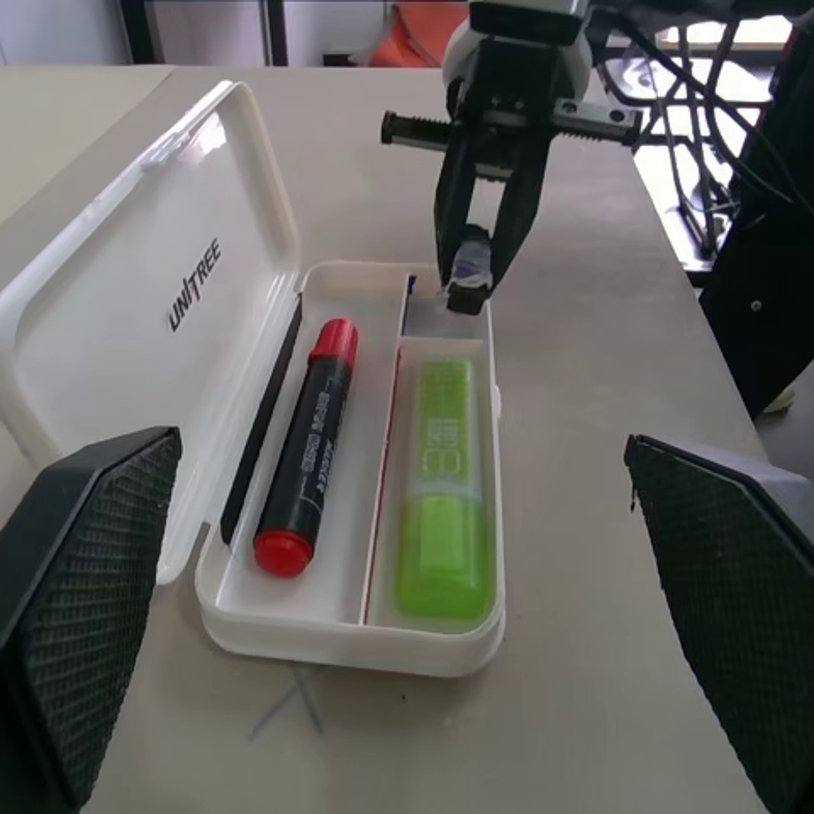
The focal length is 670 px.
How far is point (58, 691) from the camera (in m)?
0.063
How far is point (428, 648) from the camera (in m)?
0.170
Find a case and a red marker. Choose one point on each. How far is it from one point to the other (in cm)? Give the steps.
Case: at (170, 312), depth ≈ 20.7 cm
Red marker: at (287, 529), depth ≈ 19.5 cm
Difference in the image plane ≈ 7.5 cm
Depth difference = 20.7 - 19.5 = 1.2 cm
Distance = √(difference in the image plane² + depth difference²) = √(7.5² + 1.2²) = 7.6 cm
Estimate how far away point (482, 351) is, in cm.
26.3
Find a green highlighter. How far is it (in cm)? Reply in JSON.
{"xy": [446, 580], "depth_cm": 18.4}
